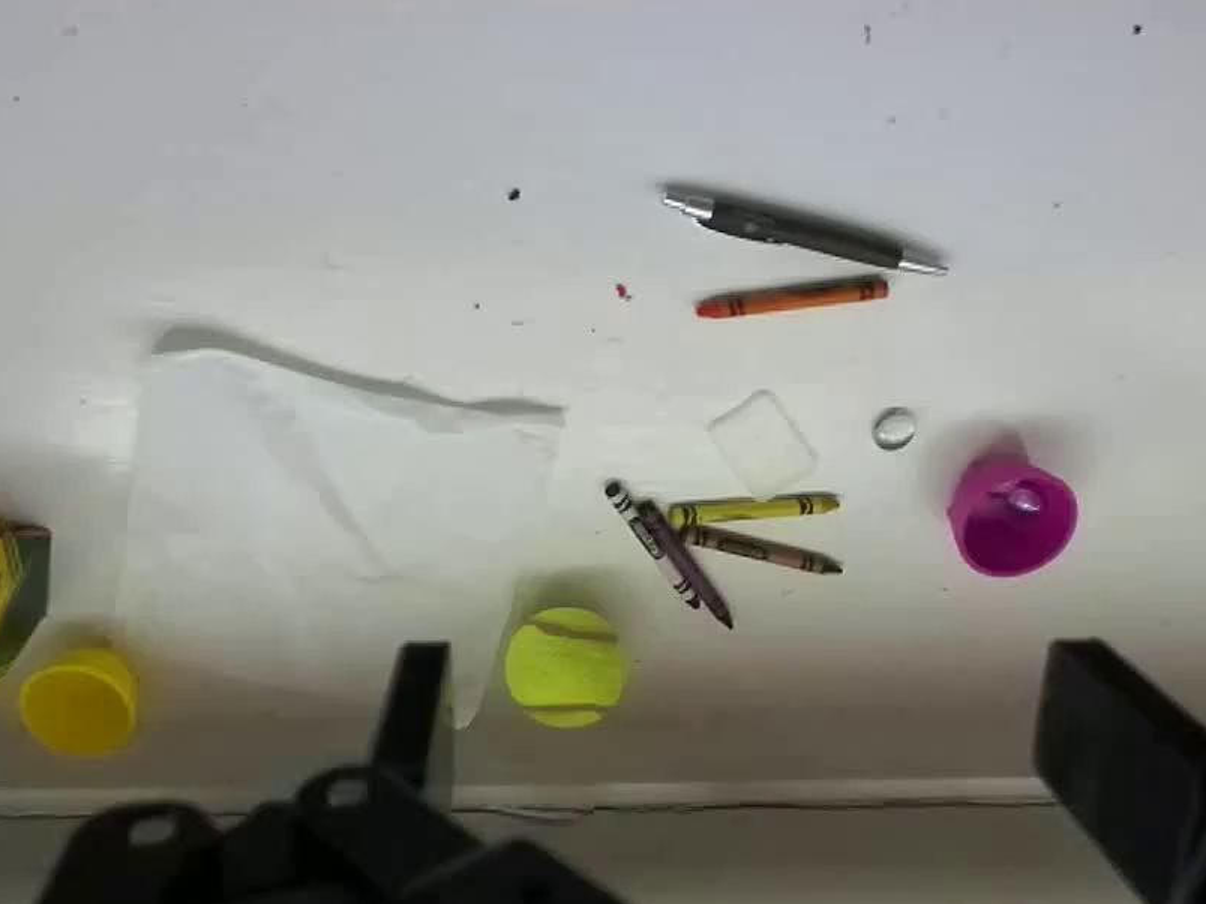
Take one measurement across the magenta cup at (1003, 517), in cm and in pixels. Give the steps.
Actual size: about 5.9 cm
Endpoints: (954, 491), (1062, 548)
Size in the image = sqrt((1062 - 954)^2 + (548 - 491)^2) = 122 px
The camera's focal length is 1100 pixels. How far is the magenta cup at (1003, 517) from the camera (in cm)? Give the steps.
Depth = focal length * actual size / size in the image = 1100 * 5.9 / 122 = 53.2 cm
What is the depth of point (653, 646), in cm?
61.6
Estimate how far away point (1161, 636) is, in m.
0.615
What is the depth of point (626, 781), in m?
0.670
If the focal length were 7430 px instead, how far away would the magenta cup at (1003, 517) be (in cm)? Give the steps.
Depth = focal length * actual size / size in the image = 7430 * 5.9 / 122 = 359.3 cm
